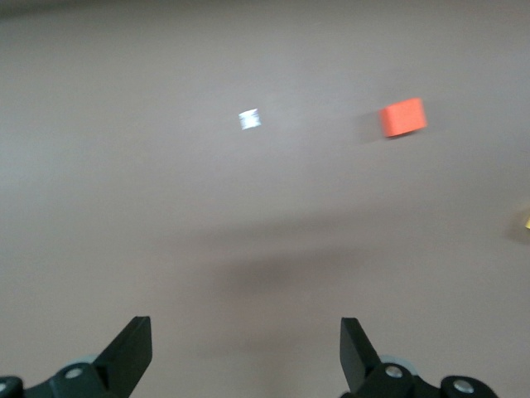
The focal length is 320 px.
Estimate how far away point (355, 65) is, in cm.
55.3
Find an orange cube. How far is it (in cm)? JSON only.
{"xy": [403, 116], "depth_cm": 51.7}
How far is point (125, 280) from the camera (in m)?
0.62
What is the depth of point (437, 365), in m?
0.61
